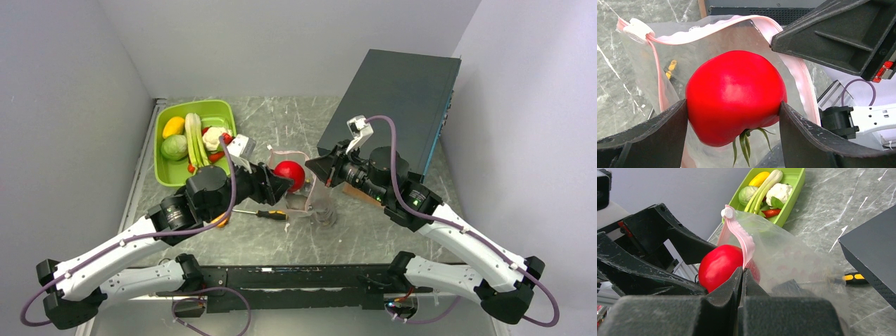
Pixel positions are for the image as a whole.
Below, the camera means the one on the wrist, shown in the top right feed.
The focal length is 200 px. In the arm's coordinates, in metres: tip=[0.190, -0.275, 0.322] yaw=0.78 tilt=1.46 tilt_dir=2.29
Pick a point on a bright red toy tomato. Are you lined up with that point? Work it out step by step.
Bright red toy tomato: pixel (735, 95)
Going straight down, the gripper lands at: (735, 105)
Error right in the image ≈ -0.010 m
Error up in the image ≈ -0.003 m
Image right, in the arm's axes = (cos(yaw), sin(yaw)) = (cos(0.78), sin(0.78)) = (0.711, 0.703)
Image up, in the arm's axes = (-sin(yaw), cos(yaw)) = (-0.703, 0.711)
Move = error right × image right + error up × image up = -0.010 × (0.711, 0.703) + (-0.003) × (-0.703, 0.711) = (-0.005, -0.009) m
Goal = tip + move = (0.190, -0.275) + (-0.005, -0.009) = (0.185, -0.284) m
Length of the move = √((-0.005)² + (-0.009)²) = 0.010 m
Lined up (within 0.02 m)? 0.010 < 0.02, so yes
